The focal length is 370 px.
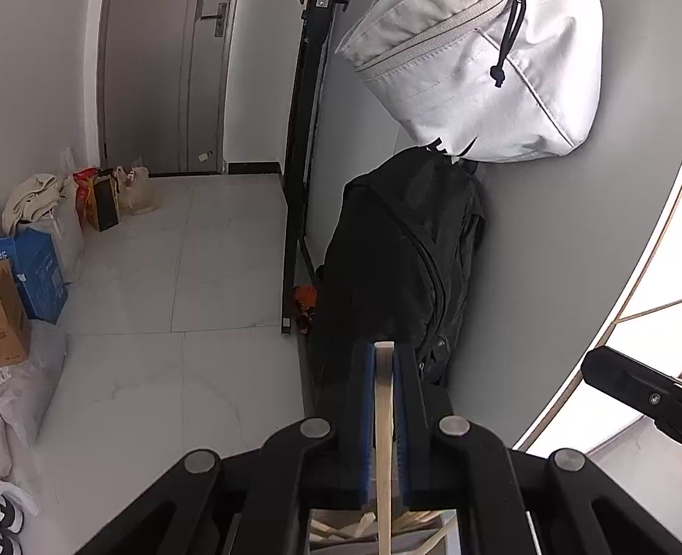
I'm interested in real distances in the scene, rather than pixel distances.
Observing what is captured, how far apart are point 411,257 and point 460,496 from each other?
338 millimetres

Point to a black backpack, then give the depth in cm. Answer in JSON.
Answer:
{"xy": [406, 263], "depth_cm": 39.2}

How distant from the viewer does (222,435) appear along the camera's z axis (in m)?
0.854

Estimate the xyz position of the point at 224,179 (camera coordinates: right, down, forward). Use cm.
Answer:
(-72.6, -59.4, 215.7)

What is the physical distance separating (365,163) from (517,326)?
1.915 feet

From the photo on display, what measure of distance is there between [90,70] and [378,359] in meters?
2.401

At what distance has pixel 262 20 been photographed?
1.728m

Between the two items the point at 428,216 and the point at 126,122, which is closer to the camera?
the point at 428,216

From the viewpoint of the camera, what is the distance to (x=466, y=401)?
19.51 inches

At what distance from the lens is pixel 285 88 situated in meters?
2.013

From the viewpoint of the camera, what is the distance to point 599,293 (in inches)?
10.93

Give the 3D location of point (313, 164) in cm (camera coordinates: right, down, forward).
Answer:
(-10.9, -42.1, 135.0)

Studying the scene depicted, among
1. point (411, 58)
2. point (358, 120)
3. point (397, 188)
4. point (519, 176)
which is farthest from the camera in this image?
point (358, 120)

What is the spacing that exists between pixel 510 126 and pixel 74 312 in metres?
1.392

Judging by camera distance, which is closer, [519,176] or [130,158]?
[519,176]

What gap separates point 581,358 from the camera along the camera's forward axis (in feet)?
0.995

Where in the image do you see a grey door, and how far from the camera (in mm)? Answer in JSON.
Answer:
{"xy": [171, 34], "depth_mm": 1635}

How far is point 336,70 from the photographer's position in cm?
103.6

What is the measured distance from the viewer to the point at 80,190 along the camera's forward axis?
1.379m

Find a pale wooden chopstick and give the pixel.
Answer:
[384, 455]

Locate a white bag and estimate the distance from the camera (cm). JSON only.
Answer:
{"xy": [478, 34], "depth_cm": 19.9}
